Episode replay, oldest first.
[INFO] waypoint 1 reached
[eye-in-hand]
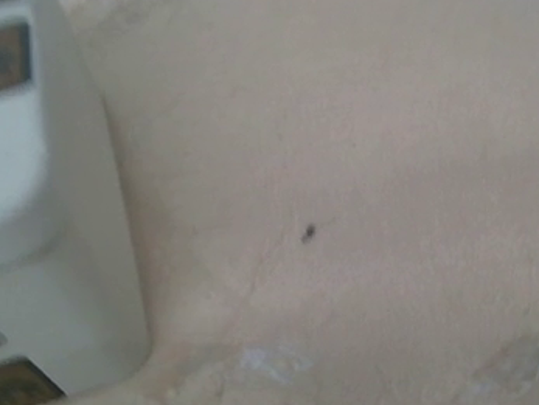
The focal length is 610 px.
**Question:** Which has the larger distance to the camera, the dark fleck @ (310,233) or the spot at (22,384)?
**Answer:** the dark fleck @ (310,233)

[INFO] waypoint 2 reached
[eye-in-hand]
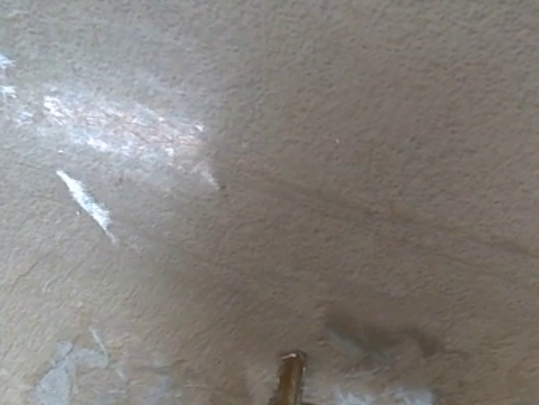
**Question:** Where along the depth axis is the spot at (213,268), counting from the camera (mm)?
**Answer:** 84 mm

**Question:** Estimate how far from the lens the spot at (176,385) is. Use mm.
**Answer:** 95 mm

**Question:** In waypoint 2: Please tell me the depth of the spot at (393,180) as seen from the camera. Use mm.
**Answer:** 72 mm

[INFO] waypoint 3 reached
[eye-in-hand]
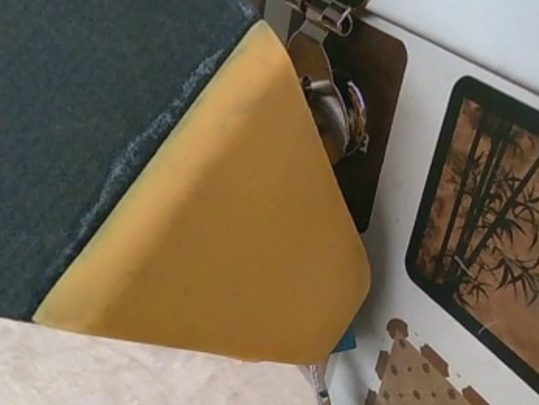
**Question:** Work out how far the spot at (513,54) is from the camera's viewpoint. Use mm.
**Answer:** 59 mm

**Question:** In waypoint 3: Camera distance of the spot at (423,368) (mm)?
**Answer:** 83 mm

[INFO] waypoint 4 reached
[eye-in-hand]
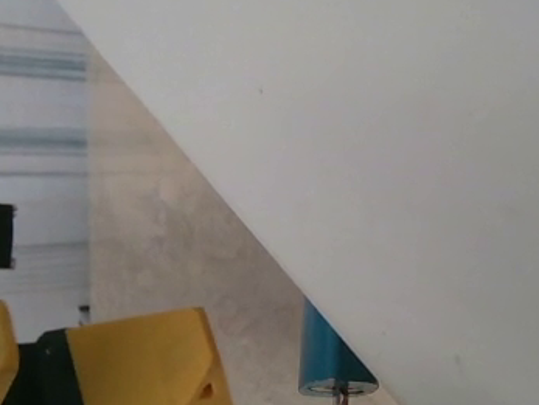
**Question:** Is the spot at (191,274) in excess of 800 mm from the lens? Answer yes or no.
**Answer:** no

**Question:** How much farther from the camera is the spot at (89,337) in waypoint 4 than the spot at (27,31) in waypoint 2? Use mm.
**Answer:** 109 mm

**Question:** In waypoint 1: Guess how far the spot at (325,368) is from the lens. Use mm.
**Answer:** 192 mm

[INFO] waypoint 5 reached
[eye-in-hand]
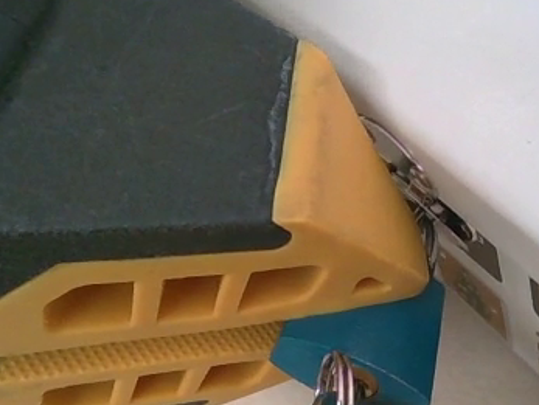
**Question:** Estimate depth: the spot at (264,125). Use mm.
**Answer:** 76 mm

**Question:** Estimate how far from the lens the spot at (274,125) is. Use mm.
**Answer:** 76 mm

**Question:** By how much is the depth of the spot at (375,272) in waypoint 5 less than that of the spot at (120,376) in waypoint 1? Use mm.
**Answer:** 120 mm

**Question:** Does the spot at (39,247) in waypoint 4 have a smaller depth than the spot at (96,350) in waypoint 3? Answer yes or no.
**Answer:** no

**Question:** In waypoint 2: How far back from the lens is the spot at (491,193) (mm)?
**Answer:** 70 mm

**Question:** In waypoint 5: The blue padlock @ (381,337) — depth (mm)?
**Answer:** 89 mm

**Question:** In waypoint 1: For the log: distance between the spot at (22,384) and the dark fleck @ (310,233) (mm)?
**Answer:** 108 mm

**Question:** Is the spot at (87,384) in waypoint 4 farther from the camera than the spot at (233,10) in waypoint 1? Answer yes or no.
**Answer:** no

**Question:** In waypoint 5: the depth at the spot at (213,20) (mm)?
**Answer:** 86 mm

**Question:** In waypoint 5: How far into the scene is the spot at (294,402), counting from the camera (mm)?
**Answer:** 179 mm

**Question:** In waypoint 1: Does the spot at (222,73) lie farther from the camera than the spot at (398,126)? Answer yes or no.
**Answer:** yes

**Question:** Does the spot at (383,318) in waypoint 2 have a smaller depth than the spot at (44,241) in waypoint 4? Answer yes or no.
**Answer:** yes

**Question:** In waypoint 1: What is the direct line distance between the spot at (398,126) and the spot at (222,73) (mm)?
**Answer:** 97 mm

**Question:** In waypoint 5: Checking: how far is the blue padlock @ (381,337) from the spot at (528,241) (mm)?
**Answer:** 26 mm

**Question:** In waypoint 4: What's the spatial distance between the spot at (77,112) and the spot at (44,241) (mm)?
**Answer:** 135 mm

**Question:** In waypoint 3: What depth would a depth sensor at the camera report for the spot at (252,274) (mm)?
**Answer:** 67 mm

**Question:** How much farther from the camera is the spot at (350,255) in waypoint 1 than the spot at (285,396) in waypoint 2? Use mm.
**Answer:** 129 mm

